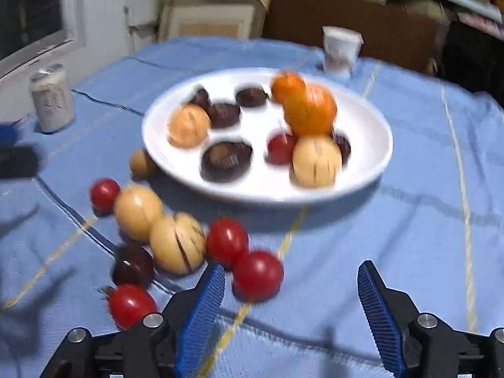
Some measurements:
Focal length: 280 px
Question: If I want to set a napkin beside the paper cup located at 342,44 on the side facing the red tomato located at 257,270, which side of the paper cup is that in the image, left or right?
Answer: Left.

Question: If you read the image row by row starting at the top edge, which of the paper cup or the red tomato located at 257,270 comes up first?
Answer: The paper cup.

Question: If you slide a card upward over the picture from the bottom, which of the red tomato located at 257,270 or the paper cup disappears later?
Answer: The paper cup.

Question: Told to pick the object farther right in the photo, which should the robot choose: the paper cup or the red tomato located at 257,270?
Answer: The paper cup.

Question: With depth measured from the camera, does `depth(the red tomato located at 257,270) > depth(the paper cup)` hold?
Answer: No.

